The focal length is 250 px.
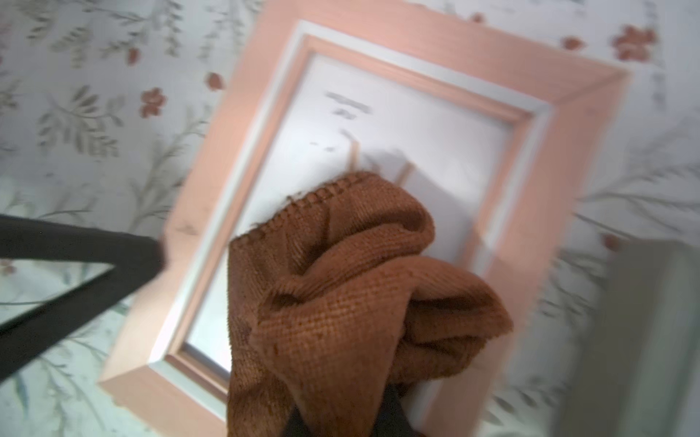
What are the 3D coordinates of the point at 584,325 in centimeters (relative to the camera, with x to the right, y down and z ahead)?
(9.8, 4.3, 10.0)

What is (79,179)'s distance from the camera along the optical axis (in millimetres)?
143

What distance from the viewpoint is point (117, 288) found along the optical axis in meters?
0.096

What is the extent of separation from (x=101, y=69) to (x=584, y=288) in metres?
0.275

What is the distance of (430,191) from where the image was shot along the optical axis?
0.113m

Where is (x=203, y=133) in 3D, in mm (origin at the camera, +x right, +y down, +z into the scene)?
(-78, -41, 133)

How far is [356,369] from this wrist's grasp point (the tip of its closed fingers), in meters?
0.035

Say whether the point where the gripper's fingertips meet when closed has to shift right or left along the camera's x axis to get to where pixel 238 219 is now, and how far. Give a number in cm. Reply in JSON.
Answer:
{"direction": "left", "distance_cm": 5.6}

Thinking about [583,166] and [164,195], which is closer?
[583,166]

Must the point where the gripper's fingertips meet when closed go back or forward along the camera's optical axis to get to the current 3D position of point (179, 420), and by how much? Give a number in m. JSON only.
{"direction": "forward", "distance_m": 0.026}

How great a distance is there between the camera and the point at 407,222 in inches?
3.81

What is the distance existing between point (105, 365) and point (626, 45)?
291mm

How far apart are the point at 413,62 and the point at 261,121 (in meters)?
0.081

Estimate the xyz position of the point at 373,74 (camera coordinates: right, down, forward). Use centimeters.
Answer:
(1.3, -6.5, 12.1)

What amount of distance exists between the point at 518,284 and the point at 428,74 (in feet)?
0.321

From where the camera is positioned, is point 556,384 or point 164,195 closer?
point 556,384

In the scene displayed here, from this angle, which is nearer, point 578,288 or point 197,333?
point 578,288

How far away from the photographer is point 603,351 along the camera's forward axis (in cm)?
9.8

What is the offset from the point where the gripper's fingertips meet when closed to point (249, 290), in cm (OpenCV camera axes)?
(-4.0, -2.2, 0.3)

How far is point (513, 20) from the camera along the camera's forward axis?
0.114 m

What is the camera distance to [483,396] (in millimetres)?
103

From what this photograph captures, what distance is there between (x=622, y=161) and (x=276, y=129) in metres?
0.156

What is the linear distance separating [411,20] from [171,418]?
0.724 feet

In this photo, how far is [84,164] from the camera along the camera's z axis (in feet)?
0.471

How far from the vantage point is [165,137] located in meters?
0.137
